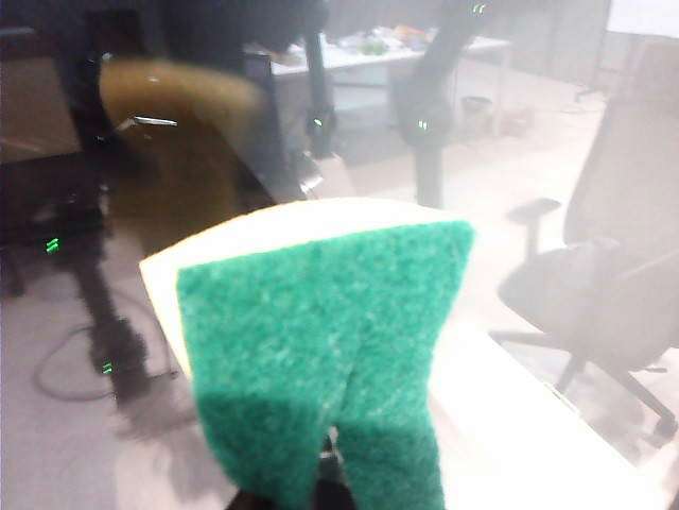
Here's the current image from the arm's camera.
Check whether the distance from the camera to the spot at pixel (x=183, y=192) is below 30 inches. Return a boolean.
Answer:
False
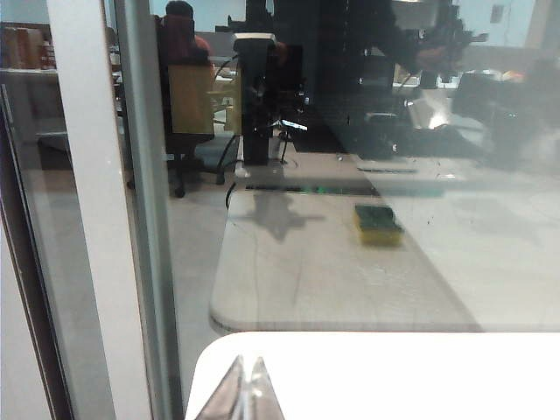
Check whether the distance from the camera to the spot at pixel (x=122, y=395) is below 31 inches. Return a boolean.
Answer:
True
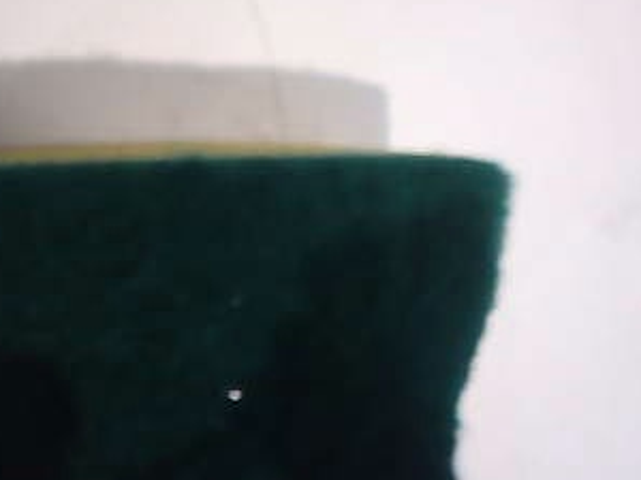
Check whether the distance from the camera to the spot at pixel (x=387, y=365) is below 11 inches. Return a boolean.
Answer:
True
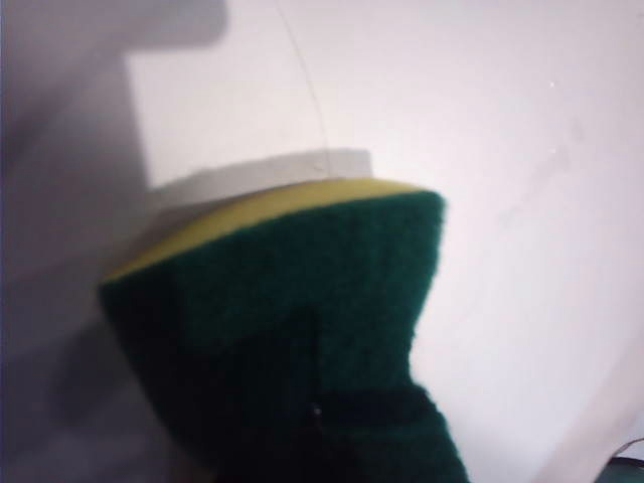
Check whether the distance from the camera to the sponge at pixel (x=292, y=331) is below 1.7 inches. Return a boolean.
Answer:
False
